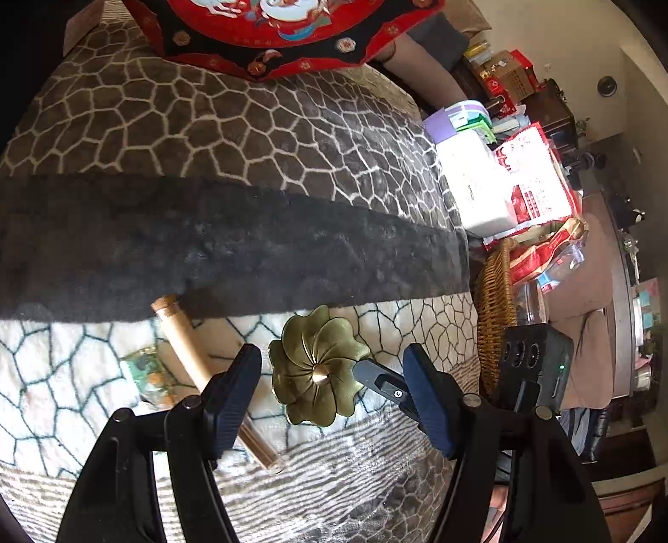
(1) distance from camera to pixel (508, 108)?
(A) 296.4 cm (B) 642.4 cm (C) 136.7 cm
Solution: (C)
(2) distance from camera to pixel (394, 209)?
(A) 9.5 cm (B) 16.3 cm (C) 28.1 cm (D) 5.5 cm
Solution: (C)
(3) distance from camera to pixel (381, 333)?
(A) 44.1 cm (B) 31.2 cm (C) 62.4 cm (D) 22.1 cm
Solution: (D)
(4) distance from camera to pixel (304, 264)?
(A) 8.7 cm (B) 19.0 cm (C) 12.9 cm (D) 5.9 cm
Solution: (B)
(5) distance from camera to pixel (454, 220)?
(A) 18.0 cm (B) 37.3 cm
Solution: (B)
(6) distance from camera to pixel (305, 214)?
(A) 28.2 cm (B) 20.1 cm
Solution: (B)
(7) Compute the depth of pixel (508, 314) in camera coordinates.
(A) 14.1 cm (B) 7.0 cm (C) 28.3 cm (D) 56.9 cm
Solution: (C)
